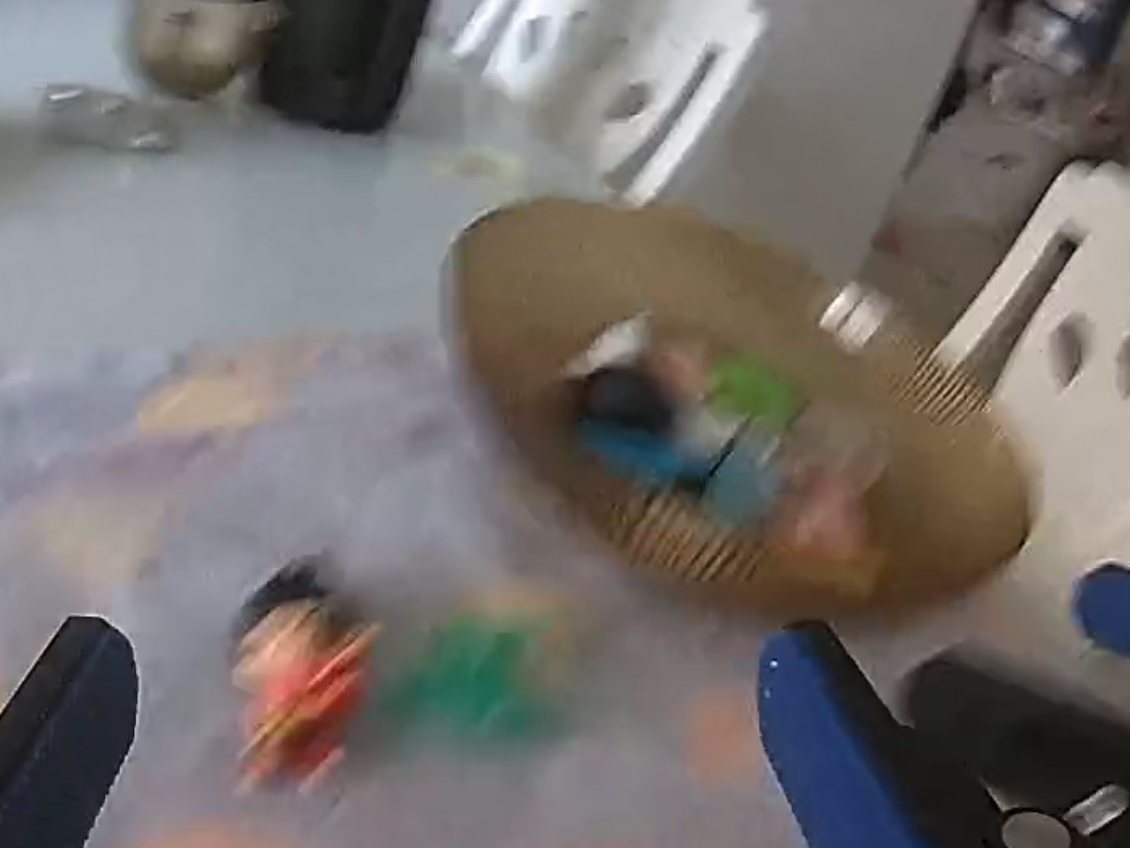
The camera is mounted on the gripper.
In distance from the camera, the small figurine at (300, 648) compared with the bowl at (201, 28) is closer.
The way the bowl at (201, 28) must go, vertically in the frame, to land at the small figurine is down.
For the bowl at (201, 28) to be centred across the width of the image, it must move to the right.
